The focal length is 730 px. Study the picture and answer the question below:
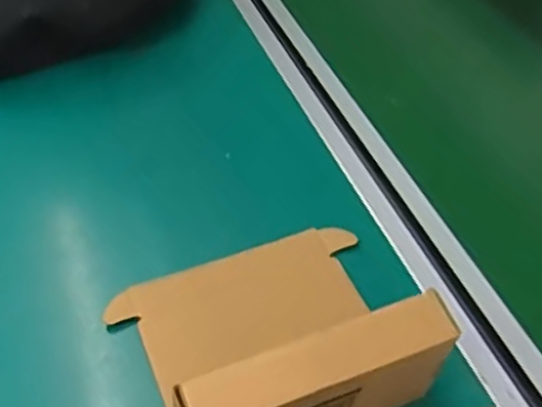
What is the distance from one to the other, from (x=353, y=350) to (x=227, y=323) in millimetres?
128

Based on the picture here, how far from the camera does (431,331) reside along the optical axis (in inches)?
13.11

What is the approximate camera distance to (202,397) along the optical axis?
30.8 cm

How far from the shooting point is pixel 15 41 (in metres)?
0.56

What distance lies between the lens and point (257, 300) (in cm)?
44.4

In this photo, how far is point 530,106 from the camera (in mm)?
1219

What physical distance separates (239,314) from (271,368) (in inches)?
4.83

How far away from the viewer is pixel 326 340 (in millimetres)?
325

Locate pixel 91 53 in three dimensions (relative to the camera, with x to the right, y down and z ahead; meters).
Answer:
(-0.151, -0.126, 0.598)

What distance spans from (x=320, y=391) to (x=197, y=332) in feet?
0.42

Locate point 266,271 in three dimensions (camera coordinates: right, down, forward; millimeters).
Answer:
(-3, 42, 453)

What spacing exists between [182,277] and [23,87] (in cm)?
23.4

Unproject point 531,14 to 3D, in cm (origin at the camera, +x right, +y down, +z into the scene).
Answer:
(39.5, -28.9, 116.3)

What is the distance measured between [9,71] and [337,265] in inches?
12.49

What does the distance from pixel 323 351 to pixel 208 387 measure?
0.05 metres

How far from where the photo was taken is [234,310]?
0.44m

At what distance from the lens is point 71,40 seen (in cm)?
58.8

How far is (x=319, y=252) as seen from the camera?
0.46 metres
